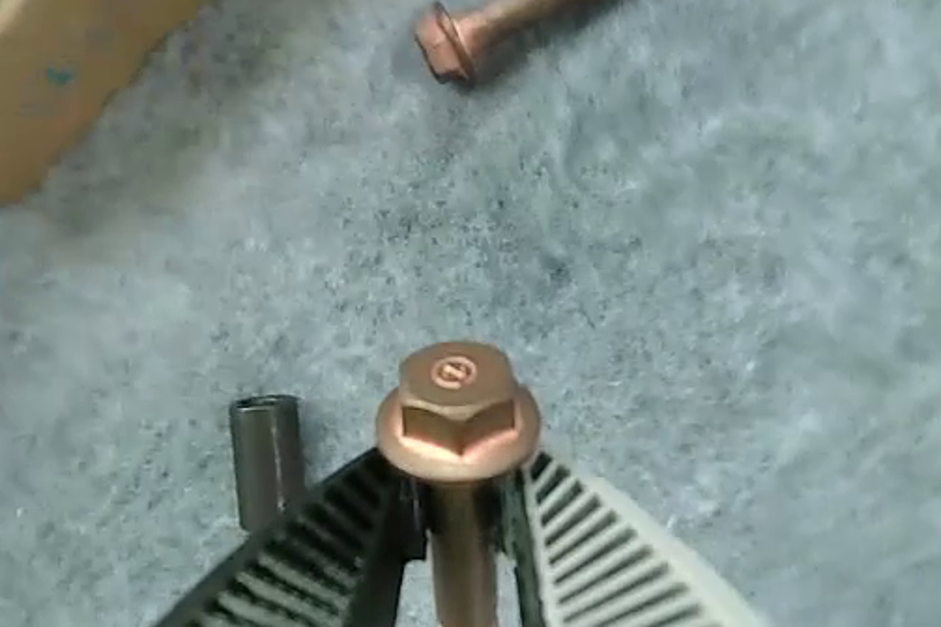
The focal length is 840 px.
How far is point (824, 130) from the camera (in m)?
0.20
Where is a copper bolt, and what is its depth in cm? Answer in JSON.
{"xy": [461, 442], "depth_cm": 11.2}
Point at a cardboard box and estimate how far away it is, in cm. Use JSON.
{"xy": [68, 57], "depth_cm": 20.4}
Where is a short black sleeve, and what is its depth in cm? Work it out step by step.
Location: (268, 461)
Endpoints: (235, 465), (304, 459)
Size in the image = sqrt((304 - 235)**2 + (465 - 459)**2) = 69 px
Physical size ~ 1.8 cm
Depth = focal length * physical size / size in the image = 840 * 1.8 / 69 = 21.9 cm
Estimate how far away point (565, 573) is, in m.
0.10
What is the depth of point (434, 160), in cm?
22.1
